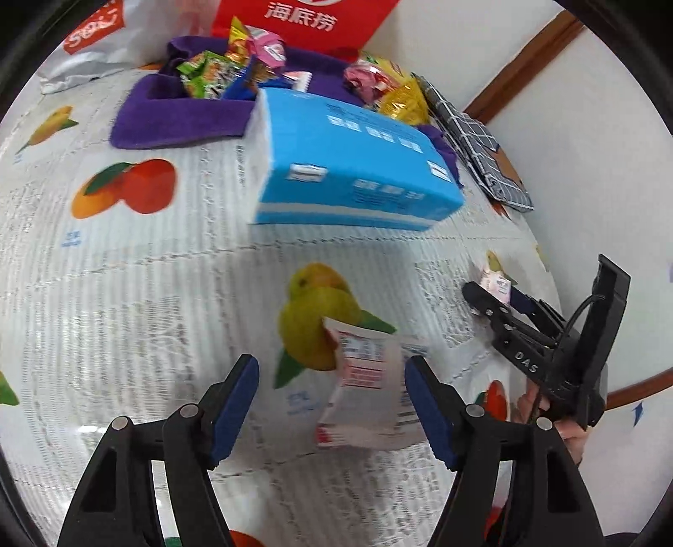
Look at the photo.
the spot at 361,430 range from camera: 11.7 centimeters.
point-to-point distance the spot at 284,280–the spot at 458,162: 36.1 centimeters.
the spot at 217,201 camera range: 14.7 centimeters.
the spot at 401,115 camera depth: 21.5 centimeters.
